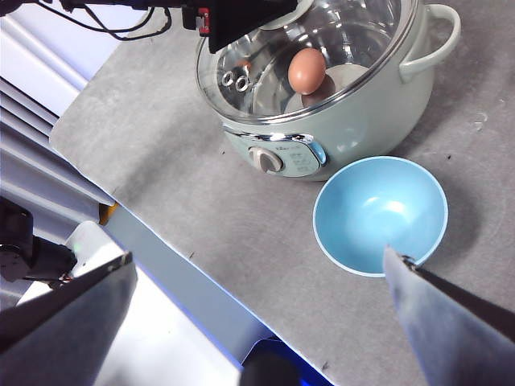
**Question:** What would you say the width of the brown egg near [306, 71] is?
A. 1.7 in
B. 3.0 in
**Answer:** A.

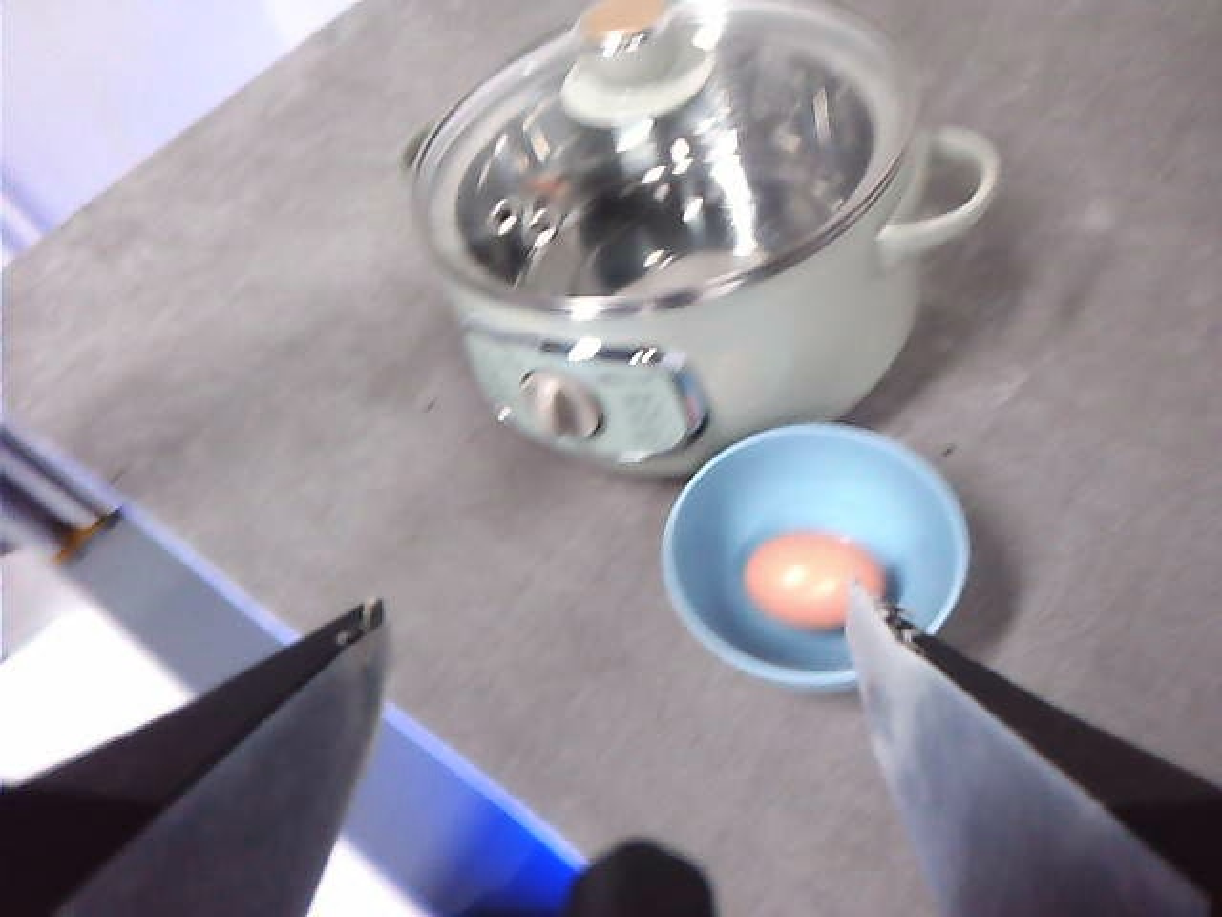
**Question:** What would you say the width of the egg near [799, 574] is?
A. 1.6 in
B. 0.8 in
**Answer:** A.

